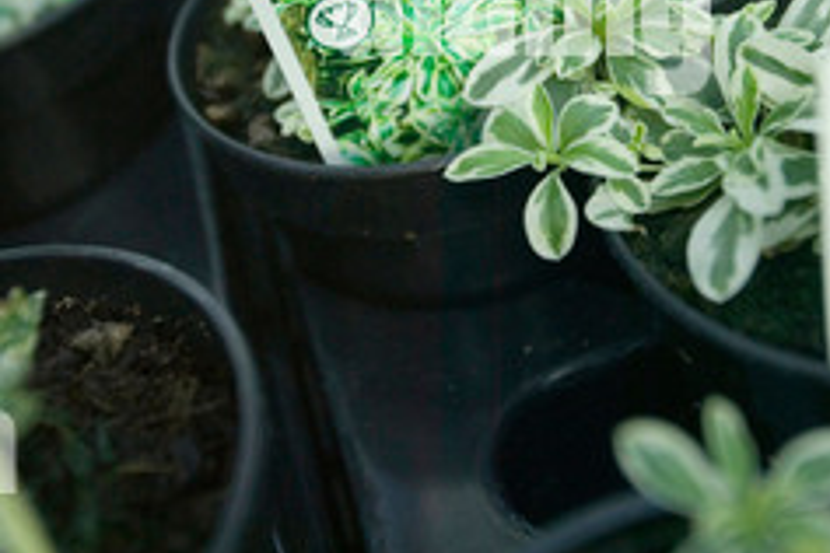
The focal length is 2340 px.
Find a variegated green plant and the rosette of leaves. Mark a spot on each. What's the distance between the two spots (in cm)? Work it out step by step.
Variegated green plant: at (667, 113), depth ≈ 43.9 cm
Rosette of leaves: at (590, 85), depth ≈ 45.5 cm
Offset in the image plane ≈ 1.5 cm
Depth offset = 45.5 - 43.9 = 1.6 cm
Distance = √(offset in the image plane² + depth offset²) = √(1.5² + 1.6²) = 2.2 cm
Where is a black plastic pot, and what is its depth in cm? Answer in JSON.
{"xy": [351, 208], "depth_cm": 45.4}
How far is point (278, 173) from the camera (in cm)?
45.5
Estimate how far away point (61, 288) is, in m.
0.447
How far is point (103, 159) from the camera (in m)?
0.536
